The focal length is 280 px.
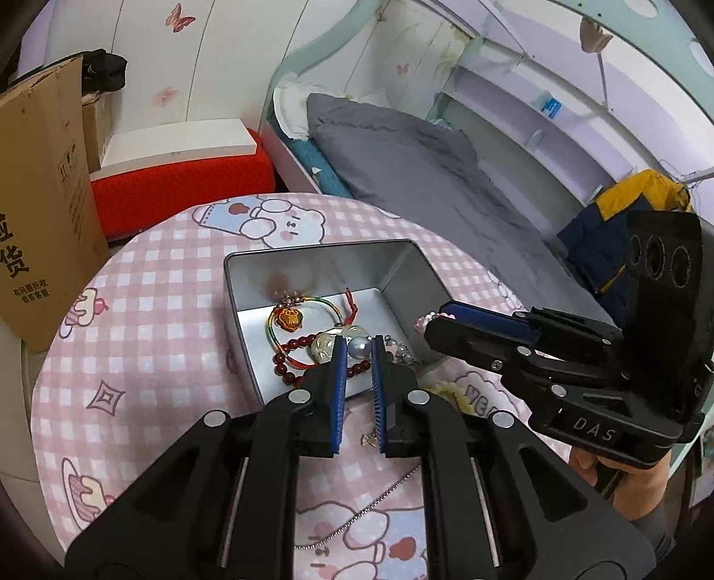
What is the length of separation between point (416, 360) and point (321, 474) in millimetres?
121

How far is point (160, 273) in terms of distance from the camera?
17.9 cm

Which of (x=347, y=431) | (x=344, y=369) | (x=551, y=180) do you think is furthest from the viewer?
(x=551, y=180)

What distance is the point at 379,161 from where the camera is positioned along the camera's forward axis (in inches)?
36.65

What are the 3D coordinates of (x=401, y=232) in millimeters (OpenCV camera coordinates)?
(53, -54, 339)

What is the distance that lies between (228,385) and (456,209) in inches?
36.53

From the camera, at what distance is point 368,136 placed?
1.03m

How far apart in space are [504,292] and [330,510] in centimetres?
34.0

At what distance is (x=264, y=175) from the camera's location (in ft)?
3.37

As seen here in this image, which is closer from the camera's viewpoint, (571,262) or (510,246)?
(510,246)

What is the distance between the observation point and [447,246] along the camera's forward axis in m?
0.36

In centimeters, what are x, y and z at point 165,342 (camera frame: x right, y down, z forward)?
(-13.3, 4.6, 15.1)

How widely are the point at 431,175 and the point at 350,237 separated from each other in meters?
0.87

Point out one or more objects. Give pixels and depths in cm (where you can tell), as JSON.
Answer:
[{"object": "red beads", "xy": [294, 345], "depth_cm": 18.7}, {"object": "chain", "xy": [358, 514]}, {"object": "tablecloth", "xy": [147, 286], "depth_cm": 16.7}]

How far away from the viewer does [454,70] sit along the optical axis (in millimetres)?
1393

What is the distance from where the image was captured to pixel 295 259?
16.9 centimetres

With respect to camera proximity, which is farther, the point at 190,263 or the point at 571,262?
the point at 571,262

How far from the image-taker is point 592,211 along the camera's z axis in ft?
2.88
